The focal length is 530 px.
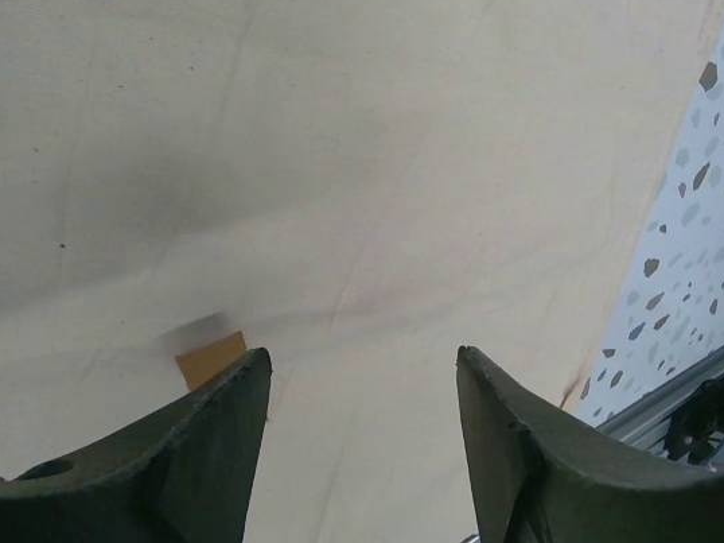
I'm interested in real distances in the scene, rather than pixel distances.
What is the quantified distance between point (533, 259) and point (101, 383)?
0.212 metres

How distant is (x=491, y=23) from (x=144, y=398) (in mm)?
199

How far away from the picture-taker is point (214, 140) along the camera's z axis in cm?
17.5

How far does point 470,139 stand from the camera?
22.6cm

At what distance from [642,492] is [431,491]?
1.002 ft

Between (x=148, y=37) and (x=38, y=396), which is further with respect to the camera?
(x=38, y=396)

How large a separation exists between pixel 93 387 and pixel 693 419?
528 mm

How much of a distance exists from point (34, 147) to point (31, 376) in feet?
0.249

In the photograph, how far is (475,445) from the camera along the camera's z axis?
12.0 centimetres

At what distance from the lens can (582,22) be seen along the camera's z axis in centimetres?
22.9

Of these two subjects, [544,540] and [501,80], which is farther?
[501,80]

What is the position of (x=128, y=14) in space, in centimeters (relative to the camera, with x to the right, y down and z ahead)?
(-6.5, -7.2, 14.9)

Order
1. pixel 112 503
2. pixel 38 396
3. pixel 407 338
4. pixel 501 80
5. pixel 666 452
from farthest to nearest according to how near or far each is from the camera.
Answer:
1. pixel 666 452
2. pixel 407 338
3. pixel 501 80
4. pixel 38 396
5. pixel 112 503

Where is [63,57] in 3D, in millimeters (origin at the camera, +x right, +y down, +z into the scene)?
(-81, -59, 147)

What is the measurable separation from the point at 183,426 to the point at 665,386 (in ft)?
1.576

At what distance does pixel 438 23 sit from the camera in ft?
0.643

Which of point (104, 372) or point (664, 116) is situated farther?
point (664, 116)

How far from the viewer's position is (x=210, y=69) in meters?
0.165

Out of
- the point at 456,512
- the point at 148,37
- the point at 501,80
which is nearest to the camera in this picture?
the point at 148,37

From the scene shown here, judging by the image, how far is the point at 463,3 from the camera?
19.7 centimetres

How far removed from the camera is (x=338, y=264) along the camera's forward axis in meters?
0.220

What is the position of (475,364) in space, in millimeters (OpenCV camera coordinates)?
(27, 22, 125)

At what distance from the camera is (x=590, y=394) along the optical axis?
15.31 inches
